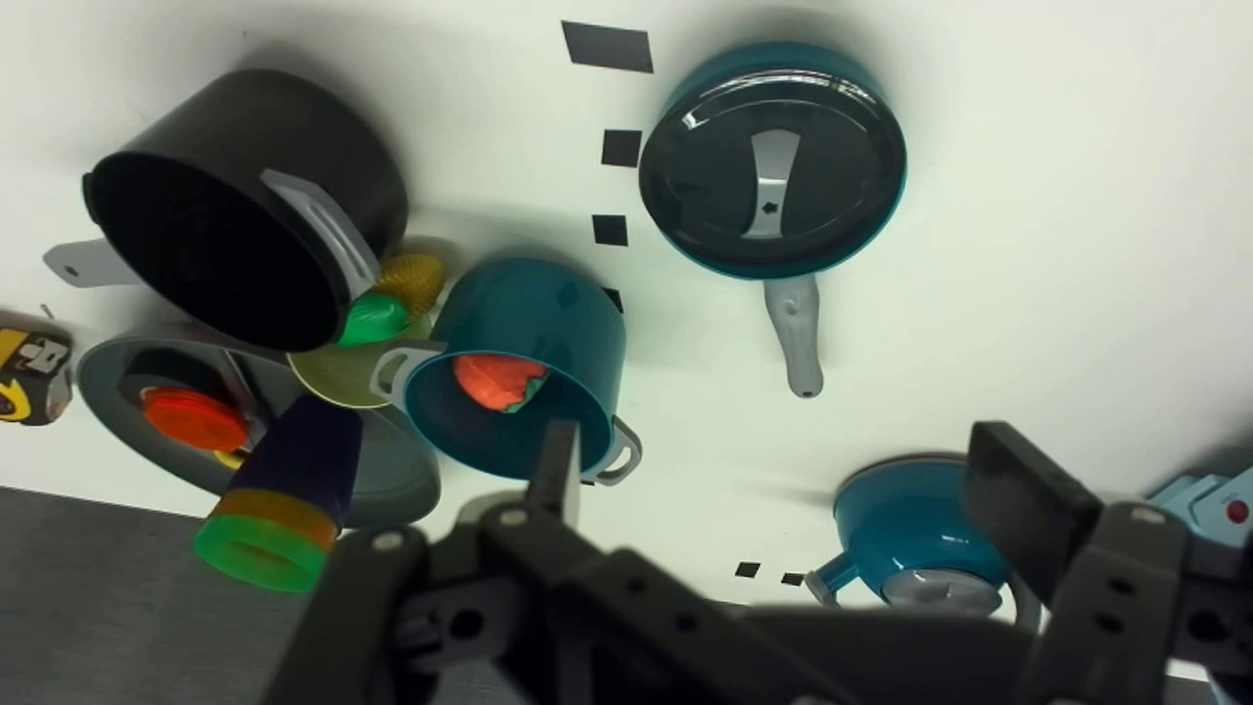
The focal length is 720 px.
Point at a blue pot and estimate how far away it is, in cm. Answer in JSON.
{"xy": [529, 311], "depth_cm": 36.2}
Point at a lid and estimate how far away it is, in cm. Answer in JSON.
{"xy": [771, 163], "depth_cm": 31.3}
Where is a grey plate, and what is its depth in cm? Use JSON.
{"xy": [397, 466], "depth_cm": 56.0}
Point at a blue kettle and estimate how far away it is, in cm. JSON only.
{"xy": [924, 559], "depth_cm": 45.3}
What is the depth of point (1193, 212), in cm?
33.7
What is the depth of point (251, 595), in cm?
98.8
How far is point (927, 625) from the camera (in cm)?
9.4
